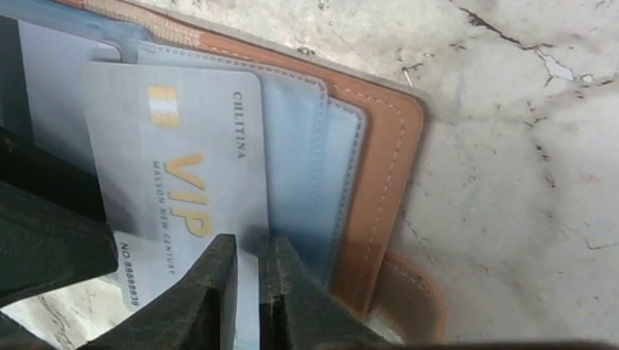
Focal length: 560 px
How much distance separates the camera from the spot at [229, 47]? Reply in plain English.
Around 13.8 cm.
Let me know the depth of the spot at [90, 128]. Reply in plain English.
I'd estimate 16.1 cm.
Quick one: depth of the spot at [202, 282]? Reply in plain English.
10.4 cm.
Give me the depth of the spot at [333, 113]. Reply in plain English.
Somewhere near 13.1 cm.
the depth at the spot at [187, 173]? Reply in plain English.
About 15.4 cm.
